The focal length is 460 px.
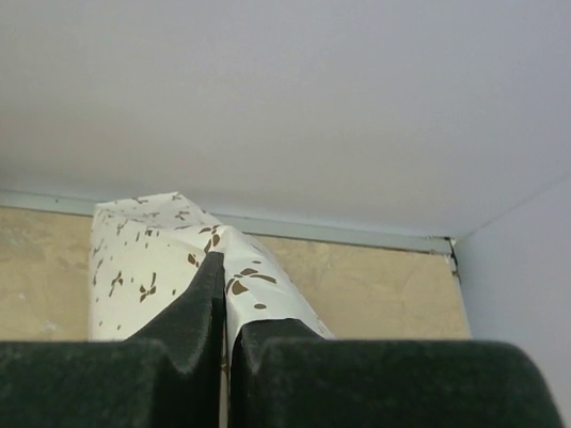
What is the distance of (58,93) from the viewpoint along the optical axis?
397mm

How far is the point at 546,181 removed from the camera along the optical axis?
24.43 inches

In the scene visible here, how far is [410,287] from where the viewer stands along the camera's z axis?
2.241ft

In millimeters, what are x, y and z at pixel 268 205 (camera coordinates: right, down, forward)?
(-25, -12, 618)

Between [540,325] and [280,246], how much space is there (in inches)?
13.53

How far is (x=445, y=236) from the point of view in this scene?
0.76 m

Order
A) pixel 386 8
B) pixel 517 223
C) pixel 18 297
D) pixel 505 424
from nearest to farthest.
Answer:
1. pixel 505 424
2. pixel 386 8
3. pixel 18 297
4. pixel 517 223

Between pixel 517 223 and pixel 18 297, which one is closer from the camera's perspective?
pixel 18 297

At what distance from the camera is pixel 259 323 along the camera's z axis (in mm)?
87

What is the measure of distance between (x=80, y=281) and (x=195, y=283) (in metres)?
0.47

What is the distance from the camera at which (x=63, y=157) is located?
484mm

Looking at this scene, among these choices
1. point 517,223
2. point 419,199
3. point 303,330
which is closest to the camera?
point 303,330

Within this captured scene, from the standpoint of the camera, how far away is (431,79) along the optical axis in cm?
43.1

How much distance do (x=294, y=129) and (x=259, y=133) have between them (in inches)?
1.39

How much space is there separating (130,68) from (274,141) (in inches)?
6.72

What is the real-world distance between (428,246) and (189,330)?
2.298 feet

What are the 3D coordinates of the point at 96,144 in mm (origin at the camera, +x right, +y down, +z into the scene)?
(-201, -74, 470)

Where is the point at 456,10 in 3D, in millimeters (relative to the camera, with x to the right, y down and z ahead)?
(129, -156, 366)

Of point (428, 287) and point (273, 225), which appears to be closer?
point (273, 225)

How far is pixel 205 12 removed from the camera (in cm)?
33.9

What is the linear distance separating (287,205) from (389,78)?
0.24 meters

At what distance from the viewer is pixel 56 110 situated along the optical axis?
416 millimetres

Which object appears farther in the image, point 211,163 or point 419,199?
point 419,199
